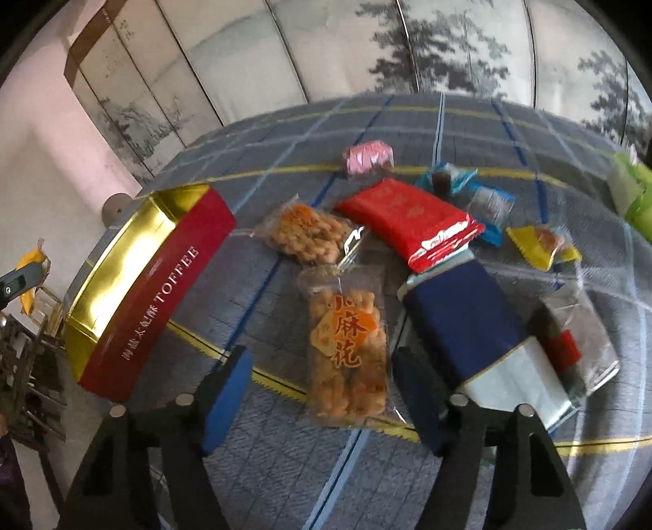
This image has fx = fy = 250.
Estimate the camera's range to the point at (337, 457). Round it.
Approximately 11 centimetres
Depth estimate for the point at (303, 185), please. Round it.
Approximately 27 centimetres
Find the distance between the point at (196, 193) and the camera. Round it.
Approximately 24 centimetres
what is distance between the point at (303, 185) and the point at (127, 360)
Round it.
Approximately 26 centimetres
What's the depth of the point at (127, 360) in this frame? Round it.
Approximately 17 centimetres
